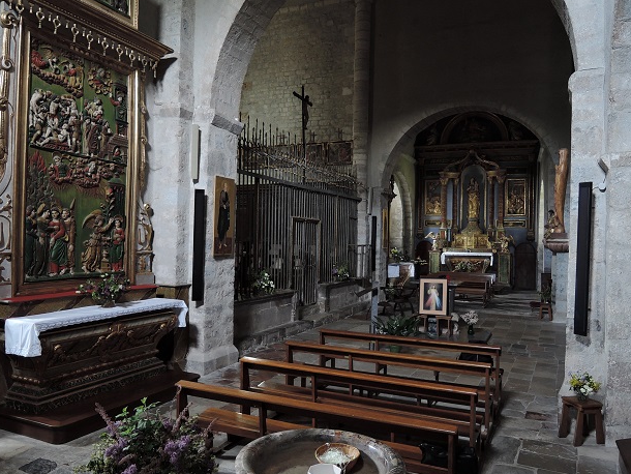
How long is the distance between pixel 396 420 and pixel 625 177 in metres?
2.77

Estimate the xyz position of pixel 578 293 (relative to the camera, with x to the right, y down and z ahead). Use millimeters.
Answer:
(2397, 513, 4606)

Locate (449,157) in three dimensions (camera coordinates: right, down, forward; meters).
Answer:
(5.17, -3.05, 19.51)

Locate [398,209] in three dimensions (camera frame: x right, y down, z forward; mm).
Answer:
(3273, -1077, 19874)

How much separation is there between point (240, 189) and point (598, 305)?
6.37 metres

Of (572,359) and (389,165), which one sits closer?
(572,359)

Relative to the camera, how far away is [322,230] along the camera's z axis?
36.4 ft

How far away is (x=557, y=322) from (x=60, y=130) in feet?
33.8

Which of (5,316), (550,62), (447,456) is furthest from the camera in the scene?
(550,62)

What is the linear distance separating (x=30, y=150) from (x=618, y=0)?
5.25 meters

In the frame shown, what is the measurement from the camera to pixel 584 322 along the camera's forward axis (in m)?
4.58

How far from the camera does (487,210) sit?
18624mm

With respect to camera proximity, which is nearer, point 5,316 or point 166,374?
point 5,316

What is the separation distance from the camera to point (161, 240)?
20.8 ft

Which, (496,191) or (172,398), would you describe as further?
(496,191)

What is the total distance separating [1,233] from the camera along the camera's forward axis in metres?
4.53

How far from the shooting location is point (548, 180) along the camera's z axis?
43.4 ft

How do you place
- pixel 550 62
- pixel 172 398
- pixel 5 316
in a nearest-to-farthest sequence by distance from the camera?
pixel 5 316 → pixel 172 398 → pixel 550 62

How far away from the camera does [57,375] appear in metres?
4.57

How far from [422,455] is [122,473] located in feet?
6.13

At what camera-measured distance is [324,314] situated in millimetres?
10463

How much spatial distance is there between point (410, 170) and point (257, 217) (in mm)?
11993

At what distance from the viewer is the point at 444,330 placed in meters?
7.74
